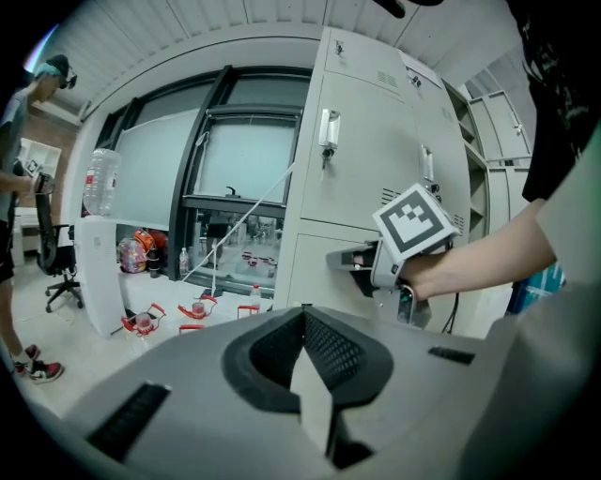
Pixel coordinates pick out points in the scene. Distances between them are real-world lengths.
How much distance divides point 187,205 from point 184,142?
68.8cm

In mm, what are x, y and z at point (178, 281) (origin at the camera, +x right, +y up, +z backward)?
(-1028, -368, -942)

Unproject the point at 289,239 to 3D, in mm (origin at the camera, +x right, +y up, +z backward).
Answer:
(-24, -3, -288)

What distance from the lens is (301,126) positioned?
10.89 inches

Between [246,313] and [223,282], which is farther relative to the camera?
[223,282]

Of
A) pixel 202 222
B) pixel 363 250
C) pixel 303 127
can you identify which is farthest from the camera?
pixel 202 222

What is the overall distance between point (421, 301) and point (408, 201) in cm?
12.7

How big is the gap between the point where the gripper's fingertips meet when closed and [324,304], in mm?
213

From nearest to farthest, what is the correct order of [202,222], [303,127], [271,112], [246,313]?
[303,127] → [246,313] → [271,112] → [202,222]

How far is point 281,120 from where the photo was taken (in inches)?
39.54

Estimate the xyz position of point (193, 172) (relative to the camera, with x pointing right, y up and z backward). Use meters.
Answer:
(-0.906, 0.558, -0.961)

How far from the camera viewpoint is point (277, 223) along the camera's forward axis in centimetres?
116.9

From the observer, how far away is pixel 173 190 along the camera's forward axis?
938mm

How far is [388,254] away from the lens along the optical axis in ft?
0.468

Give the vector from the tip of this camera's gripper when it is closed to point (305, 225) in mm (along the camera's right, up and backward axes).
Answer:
(0, 79, -179)

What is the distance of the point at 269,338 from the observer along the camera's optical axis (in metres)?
0.067

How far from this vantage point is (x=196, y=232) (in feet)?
3.675

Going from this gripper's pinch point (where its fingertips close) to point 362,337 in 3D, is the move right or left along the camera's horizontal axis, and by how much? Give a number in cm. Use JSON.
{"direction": "right", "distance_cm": 2.4}

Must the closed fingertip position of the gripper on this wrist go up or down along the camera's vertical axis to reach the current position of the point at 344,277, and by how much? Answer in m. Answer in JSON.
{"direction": "down", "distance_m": 0.035}

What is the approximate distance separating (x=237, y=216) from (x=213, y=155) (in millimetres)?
594

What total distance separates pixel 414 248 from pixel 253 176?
3.787 feet

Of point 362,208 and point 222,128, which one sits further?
point 222,128

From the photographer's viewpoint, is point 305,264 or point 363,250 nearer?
point 363,250

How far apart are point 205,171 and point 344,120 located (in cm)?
121.8

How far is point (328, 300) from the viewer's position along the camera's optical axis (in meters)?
0.297

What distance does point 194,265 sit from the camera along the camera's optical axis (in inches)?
43.65

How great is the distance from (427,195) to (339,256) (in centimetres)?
14.5
